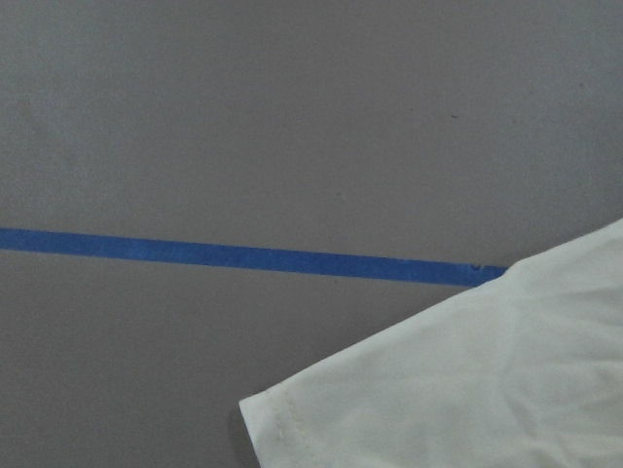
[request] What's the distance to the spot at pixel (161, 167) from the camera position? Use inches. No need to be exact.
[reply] Roughly 8 inches.
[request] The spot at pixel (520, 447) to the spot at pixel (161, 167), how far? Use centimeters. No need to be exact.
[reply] Roughly 19 centimeters in a straight line.
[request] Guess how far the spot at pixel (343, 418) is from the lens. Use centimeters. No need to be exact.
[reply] Looks like 17 centimeters.
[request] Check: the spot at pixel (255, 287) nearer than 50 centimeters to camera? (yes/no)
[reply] Yes
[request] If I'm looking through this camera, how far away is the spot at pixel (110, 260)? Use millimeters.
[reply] It's about 198 millimeters away.
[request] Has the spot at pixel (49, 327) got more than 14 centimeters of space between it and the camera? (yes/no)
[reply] Yes
